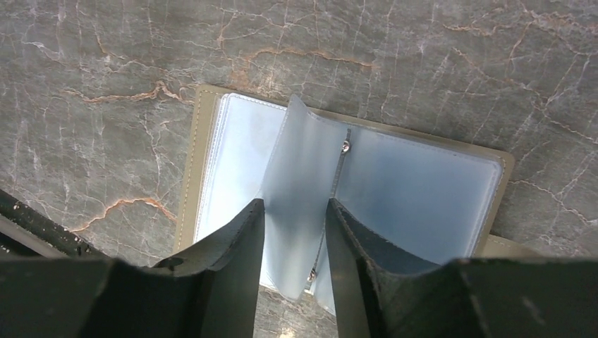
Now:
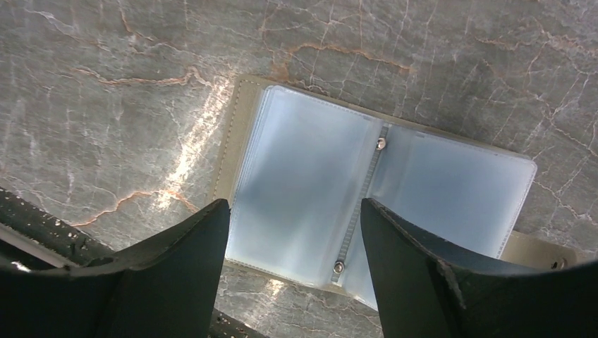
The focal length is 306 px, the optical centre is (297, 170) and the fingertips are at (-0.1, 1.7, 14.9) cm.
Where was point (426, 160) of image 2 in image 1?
[386, 163]
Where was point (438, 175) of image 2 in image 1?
[402, 179]
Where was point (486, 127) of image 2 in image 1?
[465, 123]
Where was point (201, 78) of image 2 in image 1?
[168, 91]
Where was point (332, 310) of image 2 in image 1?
[308, 318]
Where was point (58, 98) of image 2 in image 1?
[52, 118]
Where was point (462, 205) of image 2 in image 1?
[427, 211]
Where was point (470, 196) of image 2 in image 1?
[435, 201]
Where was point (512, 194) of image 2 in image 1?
[476, 197]
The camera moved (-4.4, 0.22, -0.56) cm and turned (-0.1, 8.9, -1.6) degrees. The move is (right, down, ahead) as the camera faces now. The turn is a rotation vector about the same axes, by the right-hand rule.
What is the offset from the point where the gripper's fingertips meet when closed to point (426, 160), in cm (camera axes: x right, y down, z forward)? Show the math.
In image 1: (386, 163)
Lens distortion: small
Without the rotation = (386, 163) rotated by (0.1, -8.9, 1.6) degrees = (336, 164)
Disparity in x = 336 − 426 = -90 px
Pixels from centre = 336 − 297 = 39 px
Depth = (focal length × move right − pixels from centre × move ahead) ÷ disparity = (306 × (-4.4) − 39 × (-0.56)) ÷ (-90) = (-1346.4 − (-21.84)) ÷ (-90) = -1324.56 ÷ (-90) = 14.7 cm
Right of the camera = (x − centre x) × depth ÷ focal length = (426 − 297) × 14.7 ÷ 306 = 6.2 cm
Down from the camera = (y − centre y) × depth ÷ focal length = (160 − 170) × 14.7 ÷ 306 = -0.5 cm
From the fingertips = (right, down, depth) − fingertips = (6.2, -0.5, 14.7) − (-0.1, 1.7, 14.9) = (6.3, -2.2, -0.2) cm
Between the fingers? no
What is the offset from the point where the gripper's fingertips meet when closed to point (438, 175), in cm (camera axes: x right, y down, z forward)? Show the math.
In image 1: (402, 179)
Lens distortion: small
Without the rotation = (402, 179) rotated by (0.1, -8.9, 1.6) degrees = (351, 180)
Disparity in x = 351 − 438 = -87 px
Pixels from centre = 351 − 297 = 54 px
Depth = (focal length × move right − pixels from centre × move ahead) ÷ disparity = (306 × (-4.4) − 54 × (-0.56)) ÷ (-87) = (-1346.4 − (-30.24)) ÷ (-87) = -1316.16 ÷ (-87) = 15.1 cm
Right of the camera = (x − centre x) × depth ÷ focal length = (438 − 297) × 15.1 ÷ 306 = 7.0 cm
Down from the camera = (y − centre y) × depth ÷ focal length = (175 − 170) × 15.1 ÷ 306 = 0.2 cm
From the fingertips = (right, down, depth) − fingertips = (7.0, 0.2, 15.1) − (-0.1, 1.7, 14.9) = (7.1, -1.5, 0.2) cm
Between the fingers? no
